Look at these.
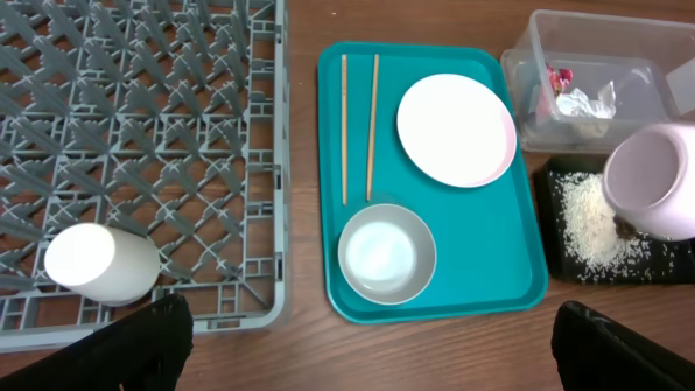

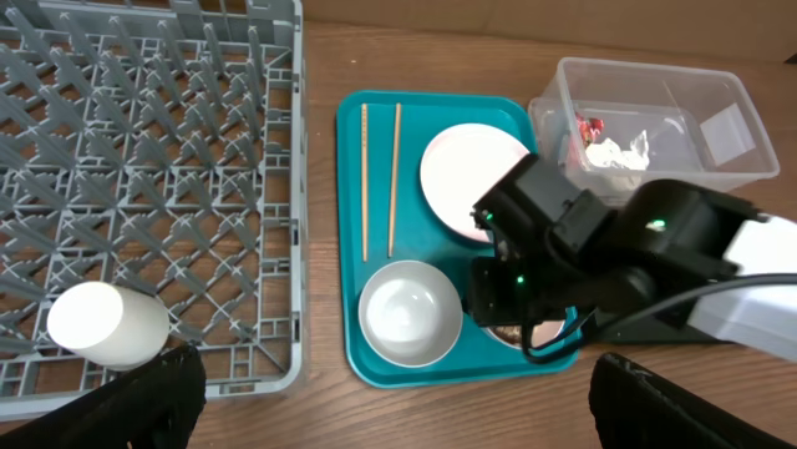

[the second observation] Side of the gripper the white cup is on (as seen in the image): left
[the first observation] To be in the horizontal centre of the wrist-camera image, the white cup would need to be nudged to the right.
